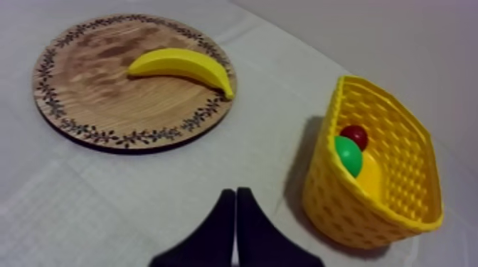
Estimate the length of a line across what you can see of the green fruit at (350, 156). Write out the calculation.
Real size ≈ 5.3 cm
Endpoints: (341, 136), (359, 173)
Size in pixels = √((359 - 341)² + (173 - 136)²) = 41 px
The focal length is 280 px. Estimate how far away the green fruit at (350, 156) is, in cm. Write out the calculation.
Depth = focal length × real size / size in pixels = 280 × 5.3 / 41 = 36.2 cm
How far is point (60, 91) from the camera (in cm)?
28.9
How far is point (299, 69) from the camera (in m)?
0.52
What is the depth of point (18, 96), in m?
0.26
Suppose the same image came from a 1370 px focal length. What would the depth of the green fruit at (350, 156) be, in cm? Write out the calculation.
Depth = focal length × real size / size in pixels = 1370 × 5.3 / 41 = 177.1 cm
